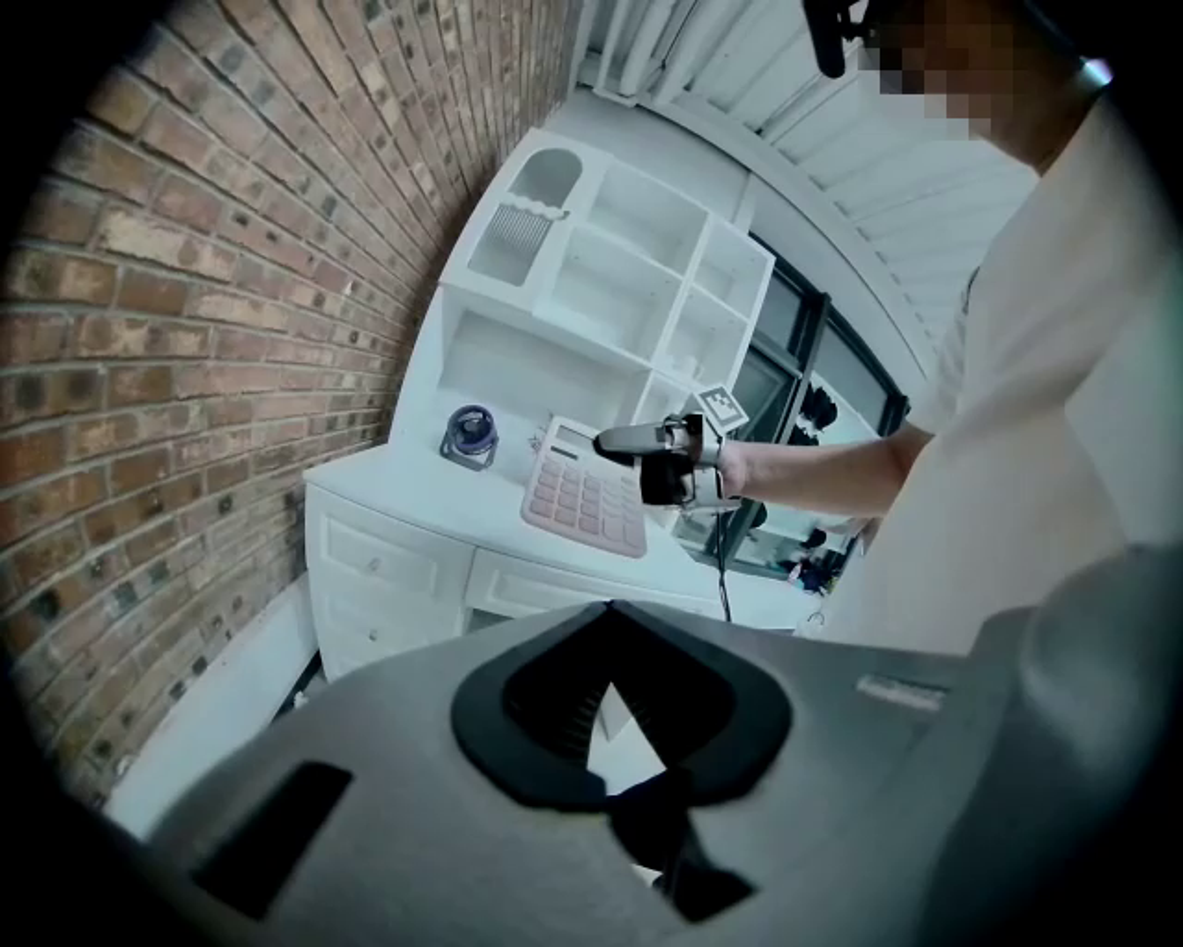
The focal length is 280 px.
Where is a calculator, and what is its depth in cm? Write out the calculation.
Pixel: (585, 494)
Edge pixels: (533, 468), (640, 502)
Size in pixels = sqrt((640 - 533)^2 + (502 - 468)^2) = 112 px
Physical size: about 11.6 cm
Depth = focal length * physical size / size in pixels = 280 * 11.6 / 112 = 29.0 cm
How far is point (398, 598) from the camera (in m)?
0.499
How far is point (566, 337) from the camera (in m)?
0.860
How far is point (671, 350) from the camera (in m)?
1.065
